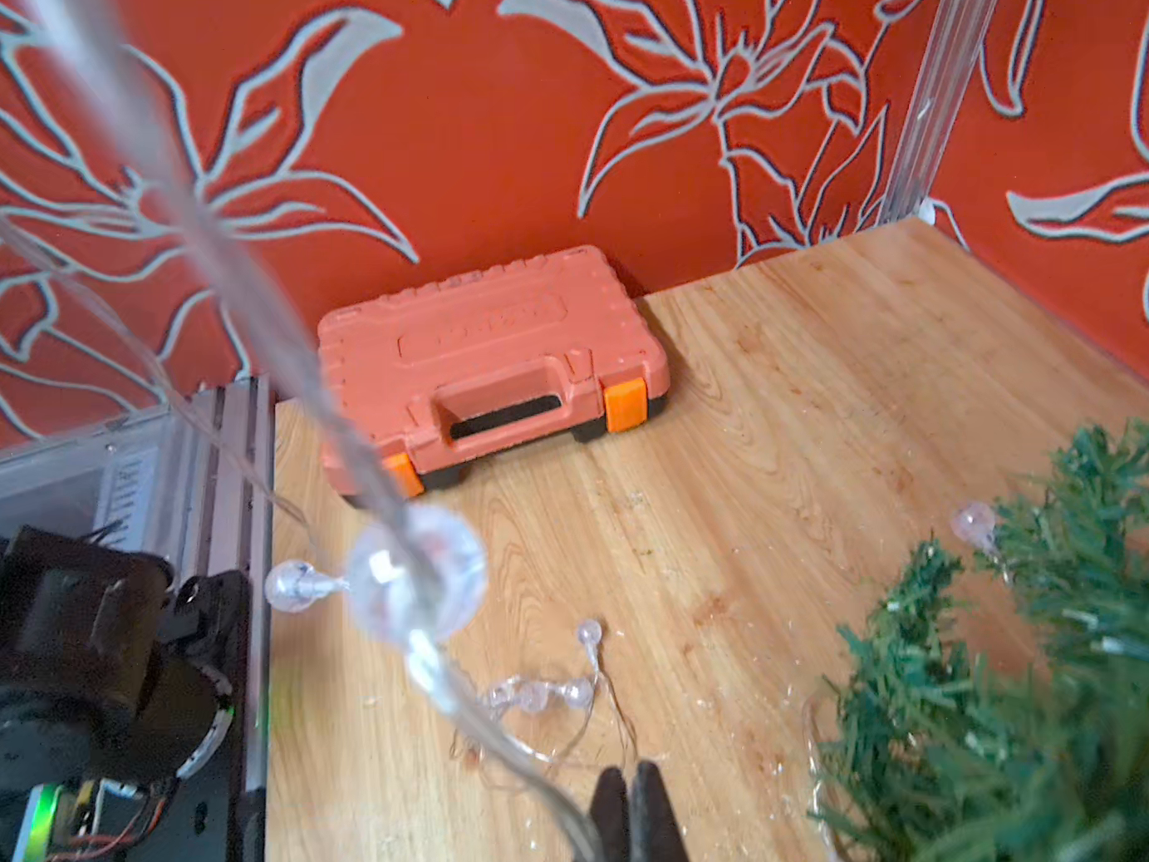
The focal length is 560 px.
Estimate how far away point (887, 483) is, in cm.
43.0
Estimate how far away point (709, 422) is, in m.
0.477
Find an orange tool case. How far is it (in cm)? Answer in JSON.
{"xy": [478, 362], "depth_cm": 45.0}
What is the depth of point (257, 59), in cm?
39.1
